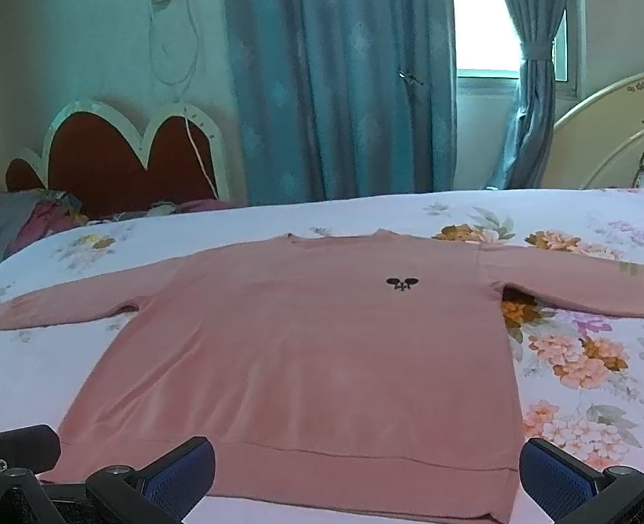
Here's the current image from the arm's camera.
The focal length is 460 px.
Find the distance between the surface at (278, 74) and the camera.
=> 167.5 cm
Camera-to-surface at (554, 321) range?
=> 50.5 cm
Which one is deeper in the image, the surface at (448, 245) or the surface at (91, 339)?
=> the surface at (448, 245)
Please compute the straight-line distance between the surface at (144, 436) and the surface at (48, 238).
=> 94.6 cm
How far do you reckon the surface at (554, 321) is from the surface at (515, 55)?
=> 139.3 cm
Can you tell me whether the surface at (48, 238) or the surface at (144, 436) is closer to the camera?
=> the surface at (144, 436)
how far away is the surface at (515, 55) from the camera in this shot
=> 151.1 cm
Can you measure the surface at (448, 245) to the surface at (278, 74)?
=> 122.8 cm
